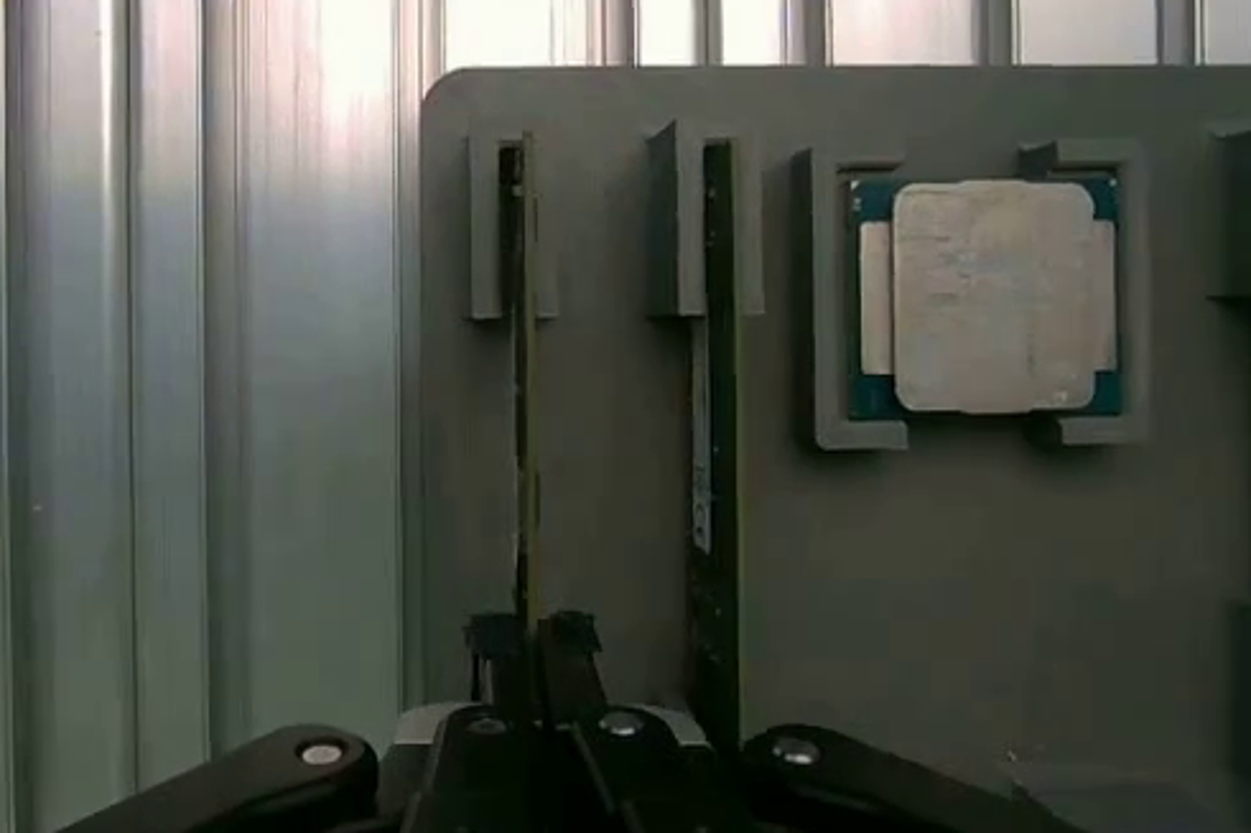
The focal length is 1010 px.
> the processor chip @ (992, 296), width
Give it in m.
roughly 0.039 metres
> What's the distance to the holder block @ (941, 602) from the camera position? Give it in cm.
roughly 19.8 centimetres
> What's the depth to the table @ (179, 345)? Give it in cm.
roughly 20.3 centimetres
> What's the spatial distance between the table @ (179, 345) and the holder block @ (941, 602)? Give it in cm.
roughly 16.1 centimetres
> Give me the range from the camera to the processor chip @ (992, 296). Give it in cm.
roughly 18.5 centimetres
